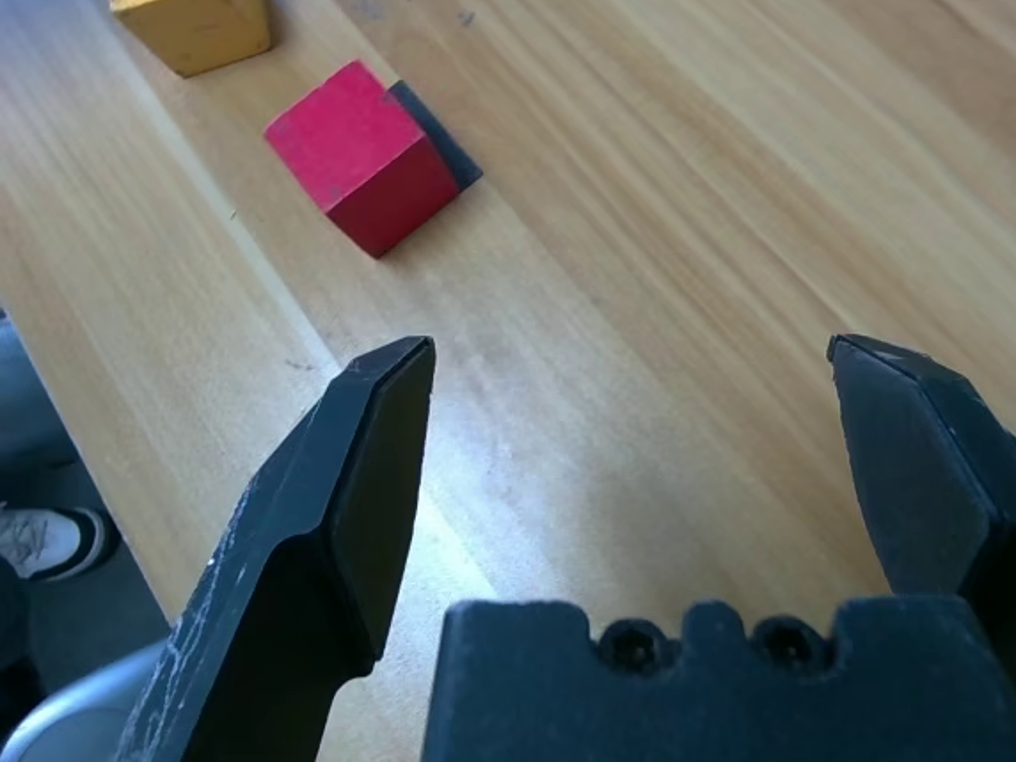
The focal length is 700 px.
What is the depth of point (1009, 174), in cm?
22.9
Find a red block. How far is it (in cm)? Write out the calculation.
Pixel: (349, 141)
Opposite edges: (309, 92), (417, 227)
Apparent size = √((417 - 309)² + (227 - 92)²) = 173 px
Physical size ≈ 5.4 cm
Depth = focal length × physical size / apparent size = 700 × 5.4 / 173 = 21.8 cm
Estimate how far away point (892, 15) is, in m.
0.25
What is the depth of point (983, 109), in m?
0.24
